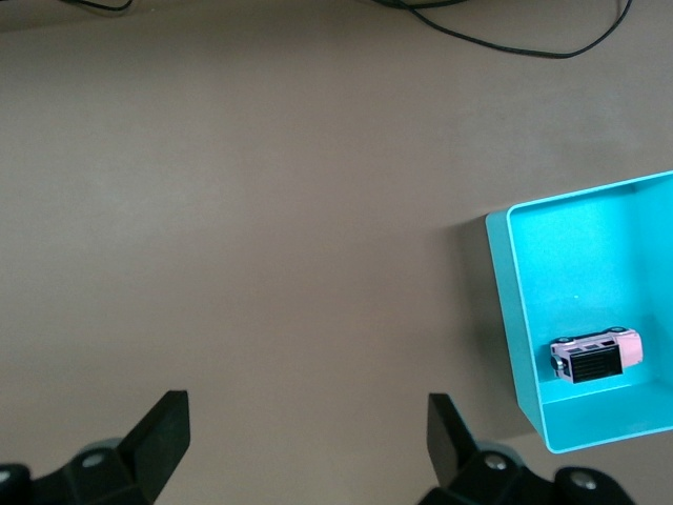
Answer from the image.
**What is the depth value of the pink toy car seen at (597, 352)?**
Its depth is about 0.559 m.

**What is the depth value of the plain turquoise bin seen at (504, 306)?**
Its depth is about 0.591 m.

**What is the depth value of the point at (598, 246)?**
Its depth is about 0.597 m.

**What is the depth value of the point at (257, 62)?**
Its depth is about 0.568 m.

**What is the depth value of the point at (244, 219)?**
Its depth is about 0.585 m.

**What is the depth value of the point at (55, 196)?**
Its depth is about 0.579 m.

